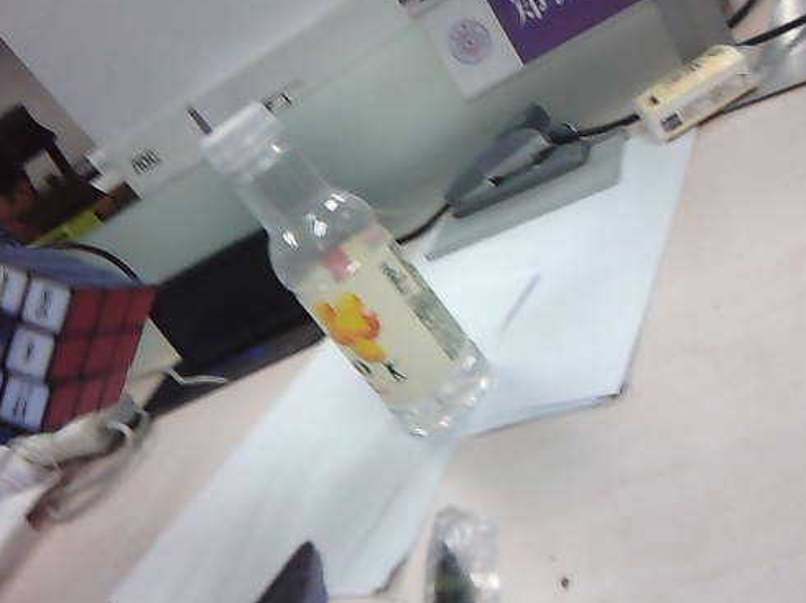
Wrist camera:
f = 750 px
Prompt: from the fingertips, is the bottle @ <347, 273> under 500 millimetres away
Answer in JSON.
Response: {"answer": true}

